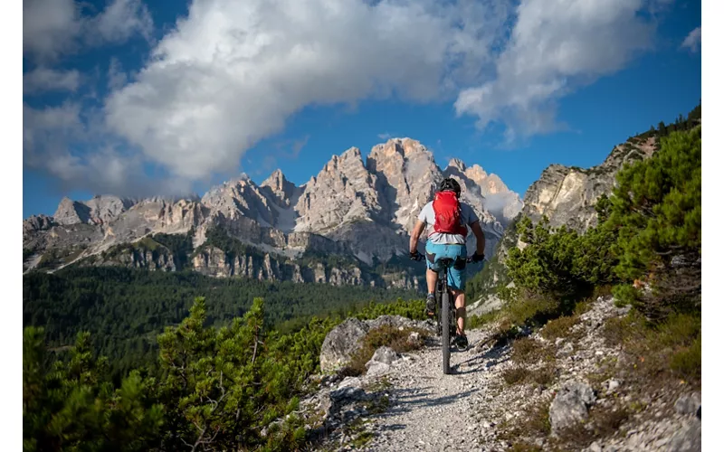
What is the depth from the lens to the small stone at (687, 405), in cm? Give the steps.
Opposite edges: (673, 405), (701, 405)
Real span across the view ≈ 28.2 cm
Apparent span = 701 − 673 = 28 px
Focal length ≈ 410 px
Distance from the camera = focal length × real span / apparent span = 410 × 28.2 / 28 = 412.9 cm
